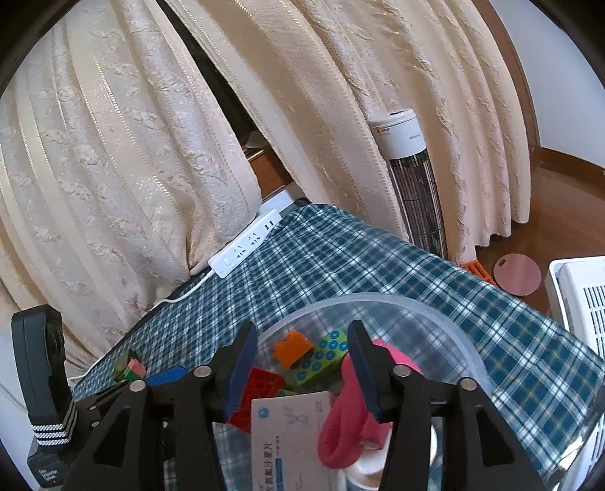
[INFO] estimated depth of the point at <141, 274>: 46.7 cm
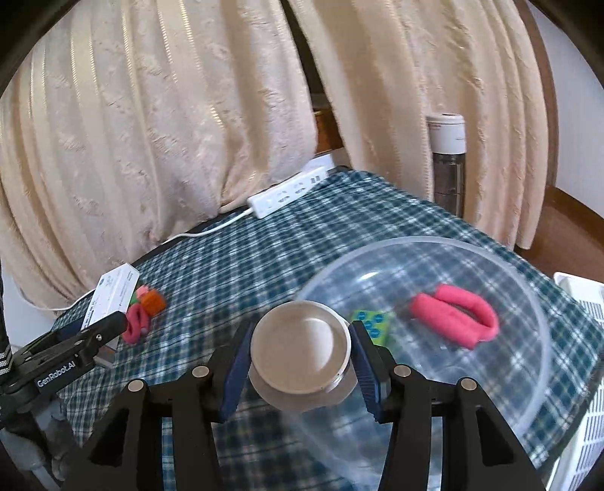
[INFO] estimated depth of the point at <276, 442>: 14.2 cm
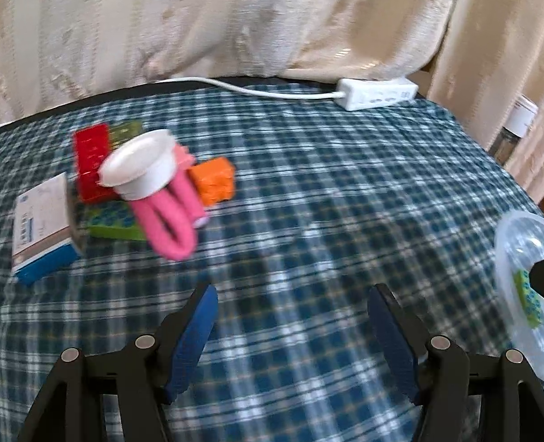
[INFO] estimated depth of the point at <121, 121>: 31.5 cm
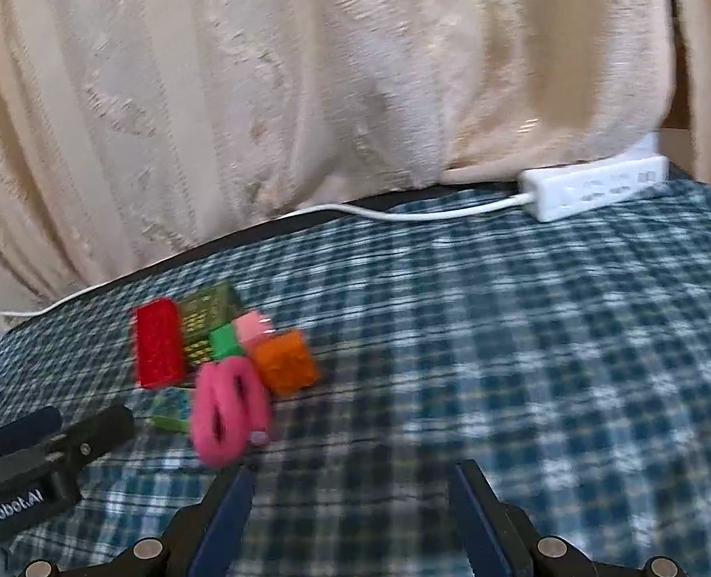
[INFO] estimated depth of the point at <500, 222>: 37.0 cm
